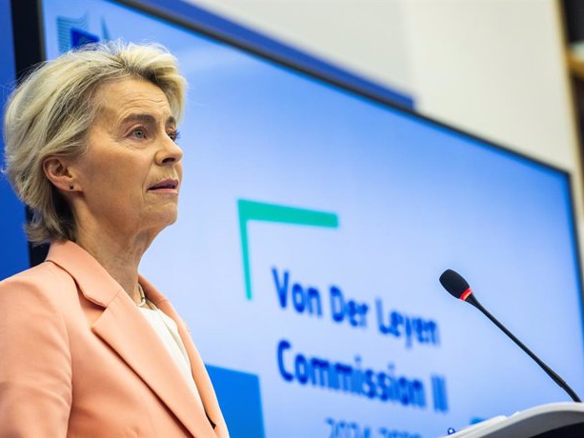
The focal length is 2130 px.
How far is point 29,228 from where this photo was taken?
12.2ft

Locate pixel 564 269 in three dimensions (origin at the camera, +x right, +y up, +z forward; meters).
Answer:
(1.01, -0.19, 7.89)

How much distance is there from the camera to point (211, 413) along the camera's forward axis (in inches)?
144

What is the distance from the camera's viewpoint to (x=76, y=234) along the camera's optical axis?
3681 millimetres

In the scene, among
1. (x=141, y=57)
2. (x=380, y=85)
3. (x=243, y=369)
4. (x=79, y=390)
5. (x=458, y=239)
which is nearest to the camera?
(x=79, y=390)

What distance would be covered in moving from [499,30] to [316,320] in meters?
4.43

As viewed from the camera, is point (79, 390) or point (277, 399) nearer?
point (79, 390)

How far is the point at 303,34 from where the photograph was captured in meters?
7.52

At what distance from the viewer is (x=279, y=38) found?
7.21 m

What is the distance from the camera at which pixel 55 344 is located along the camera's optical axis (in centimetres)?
311

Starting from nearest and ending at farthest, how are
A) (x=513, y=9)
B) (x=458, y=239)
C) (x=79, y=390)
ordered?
(x=79, y=390) → (x=458, y=239) → (x=513, y=9)

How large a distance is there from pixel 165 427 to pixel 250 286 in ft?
6.69

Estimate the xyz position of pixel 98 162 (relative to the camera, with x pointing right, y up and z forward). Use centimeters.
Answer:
(-33, 10, 364)

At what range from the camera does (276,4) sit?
734 centimetres

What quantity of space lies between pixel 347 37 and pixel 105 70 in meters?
4.25

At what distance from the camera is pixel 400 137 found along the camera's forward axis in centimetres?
660

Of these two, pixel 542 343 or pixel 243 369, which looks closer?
pixel 243 369

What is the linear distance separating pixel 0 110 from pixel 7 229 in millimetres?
265

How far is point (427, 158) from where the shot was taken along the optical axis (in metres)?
6.76

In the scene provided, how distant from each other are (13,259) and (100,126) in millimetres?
890

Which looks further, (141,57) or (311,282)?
(311,282)

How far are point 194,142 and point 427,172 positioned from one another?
1732mm

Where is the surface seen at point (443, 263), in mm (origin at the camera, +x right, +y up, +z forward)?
(476, -139, 6703)
